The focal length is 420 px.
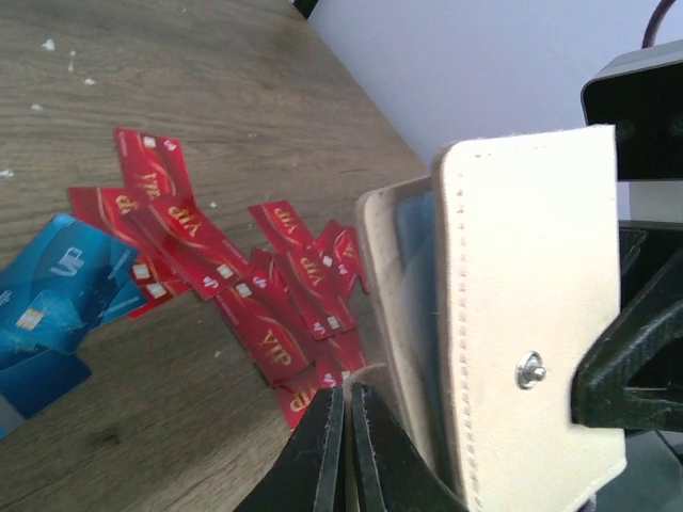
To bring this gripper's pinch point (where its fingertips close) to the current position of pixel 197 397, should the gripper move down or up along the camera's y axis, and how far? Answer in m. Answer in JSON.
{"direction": "down", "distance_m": 0.050}

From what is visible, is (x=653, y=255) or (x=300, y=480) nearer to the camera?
(x=300, y=480)

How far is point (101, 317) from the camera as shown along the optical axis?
0.248 m

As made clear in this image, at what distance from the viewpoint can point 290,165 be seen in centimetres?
46.5

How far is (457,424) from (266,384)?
0.229 m

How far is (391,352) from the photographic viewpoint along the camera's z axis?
0.274ft

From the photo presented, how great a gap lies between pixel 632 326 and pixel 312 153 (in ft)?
1.441

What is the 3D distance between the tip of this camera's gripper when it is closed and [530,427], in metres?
0.042

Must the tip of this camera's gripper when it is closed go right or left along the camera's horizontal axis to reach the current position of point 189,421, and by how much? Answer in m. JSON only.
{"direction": "left", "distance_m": 0.093}

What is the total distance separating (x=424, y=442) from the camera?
0.280 ft

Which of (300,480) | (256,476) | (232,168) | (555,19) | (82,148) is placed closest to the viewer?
(300,480)

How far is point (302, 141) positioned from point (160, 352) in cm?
33.0

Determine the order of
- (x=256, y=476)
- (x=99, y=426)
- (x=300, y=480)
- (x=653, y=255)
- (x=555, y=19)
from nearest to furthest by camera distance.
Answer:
(x=300, y=480) → (x=653, y=255) → (x=99, y=426) → (x=256, y=476) → (x=555, y=19)

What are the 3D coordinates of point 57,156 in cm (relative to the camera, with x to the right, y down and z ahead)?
(-20.7, -7.4, 29.6)

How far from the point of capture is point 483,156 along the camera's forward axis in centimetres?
7.6

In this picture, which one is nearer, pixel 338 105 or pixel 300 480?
pixel 300 480

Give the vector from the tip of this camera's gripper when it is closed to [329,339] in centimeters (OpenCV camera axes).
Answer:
(-1.4, 3.1, 25.0)

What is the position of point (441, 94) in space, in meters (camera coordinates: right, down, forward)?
(0.164, -0.284, 0.715)

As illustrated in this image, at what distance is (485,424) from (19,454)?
21.7 cm

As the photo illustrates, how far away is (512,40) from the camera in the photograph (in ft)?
2.081

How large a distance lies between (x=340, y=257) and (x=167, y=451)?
9.41 inches

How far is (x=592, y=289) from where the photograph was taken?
107 millimetres

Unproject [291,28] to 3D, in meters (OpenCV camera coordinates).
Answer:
(-0.093, -0.400, 0.718)

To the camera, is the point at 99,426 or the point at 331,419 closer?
the point at 331,419

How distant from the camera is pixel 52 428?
20.5 cm

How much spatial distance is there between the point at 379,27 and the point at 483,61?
215 millimetres

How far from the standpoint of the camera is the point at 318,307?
358 mm
